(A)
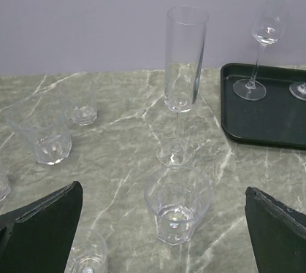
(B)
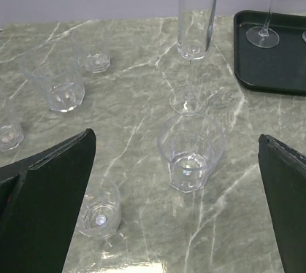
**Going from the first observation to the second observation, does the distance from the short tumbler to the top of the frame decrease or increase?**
decrease

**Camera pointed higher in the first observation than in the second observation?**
yes

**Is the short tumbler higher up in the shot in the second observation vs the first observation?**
yes

